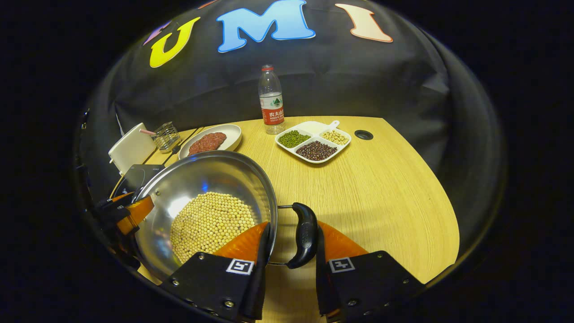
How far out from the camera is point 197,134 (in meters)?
0.422

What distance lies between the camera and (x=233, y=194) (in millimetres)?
234

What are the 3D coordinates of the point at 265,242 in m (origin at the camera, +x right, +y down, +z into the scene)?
(-0.018, 0.071, 0.099)

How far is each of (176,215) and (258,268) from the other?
24.7 centimetres

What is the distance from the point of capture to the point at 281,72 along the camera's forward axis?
0.386 m

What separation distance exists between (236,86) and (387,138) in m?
0.543

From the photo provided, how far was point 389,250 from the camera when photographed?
0.427 feet

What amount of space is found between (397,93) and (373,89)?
0.108m

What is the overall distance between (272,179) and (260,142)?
160 mm

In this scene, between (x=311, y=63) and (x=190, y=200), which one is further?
(x=311, y=63)

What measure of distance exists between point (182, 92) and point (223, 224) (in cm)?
64.2

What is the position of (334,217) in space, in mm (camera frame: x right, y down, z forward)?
(70, 90, 196)

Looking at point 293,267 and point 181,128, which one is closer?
point 293,267

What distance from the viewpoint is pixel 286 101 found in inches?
18.22

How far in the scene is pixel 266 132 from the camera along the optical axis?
428 millimetres

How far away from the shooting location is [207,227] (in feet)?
0.611

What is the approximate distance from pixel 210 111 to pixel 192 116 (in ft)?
0.366

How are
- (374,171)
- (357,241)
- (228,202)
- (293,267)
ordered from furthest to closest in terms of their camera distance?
(374,171)
(228,202)
(357,241)
(293,267)

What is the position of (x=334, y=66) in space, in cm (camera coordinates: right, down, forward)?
(15.1, -36.5, 34.6)

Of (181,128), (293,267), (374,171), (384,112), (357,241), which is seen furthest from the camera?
(181,128)

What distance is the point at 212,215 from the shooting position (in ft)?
0.678

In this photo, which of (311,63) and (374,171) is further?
(311,63)

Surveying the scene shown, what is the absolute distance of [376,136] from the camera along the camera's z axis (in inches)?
13.81
